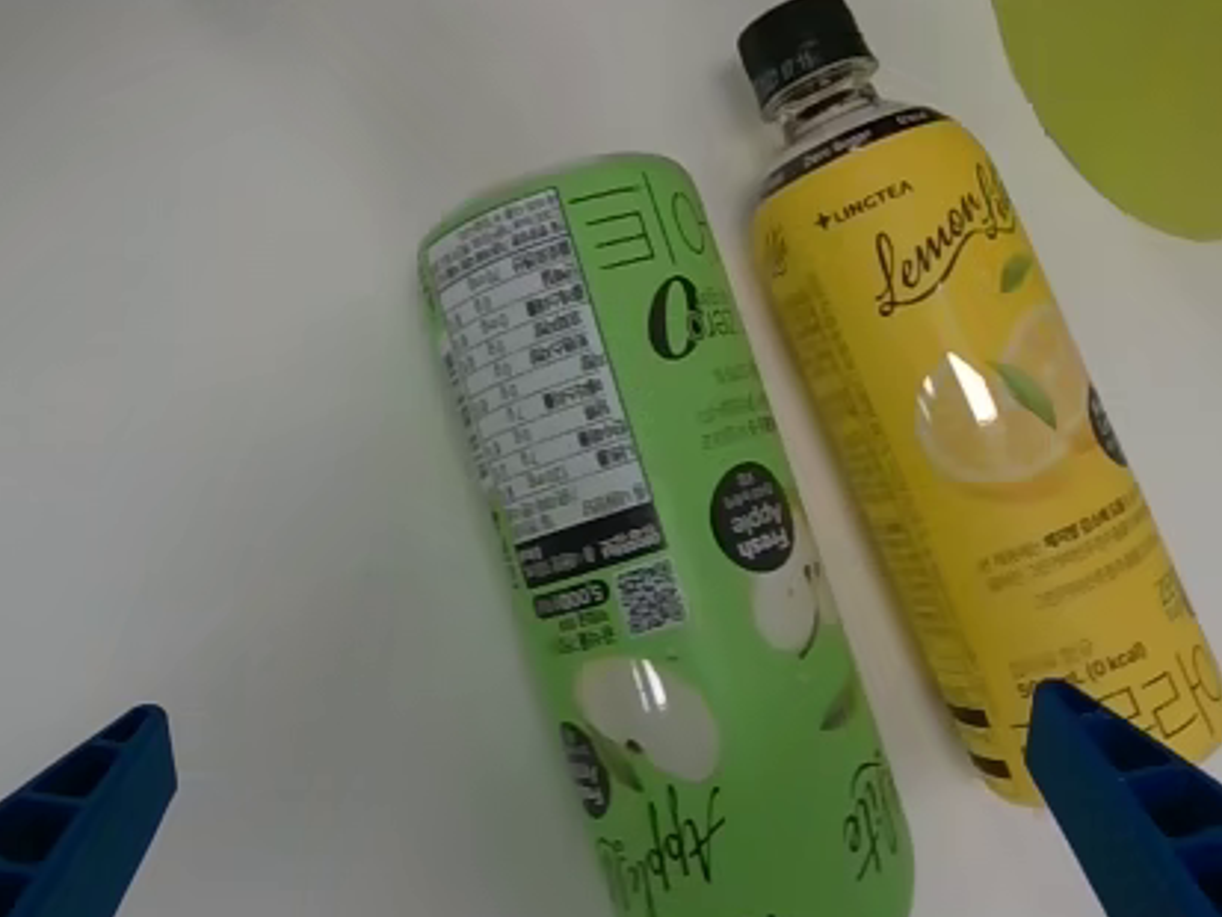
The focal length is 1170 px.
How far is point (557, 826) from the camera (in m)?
0.26
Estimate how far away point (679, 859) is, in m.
0.21
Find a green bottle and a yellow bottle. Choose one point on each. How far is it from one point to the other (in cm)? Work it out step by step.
Green bottle: pixel (649, 581), depth ~ 21.7 cm
Yellow bottle: pixel (977, 448), depth ~ 26.5 cm
Gap across the image ~ 8.0 cm
Depth gap = 26.5 - 21.7 = 4.8 cm
Total distance = sqrt(gap across the image**2 + depth gap**2) = sqrt(8.0**2 + 4.8**2) = 9.3 cm
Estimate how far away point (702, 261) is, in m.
0.24
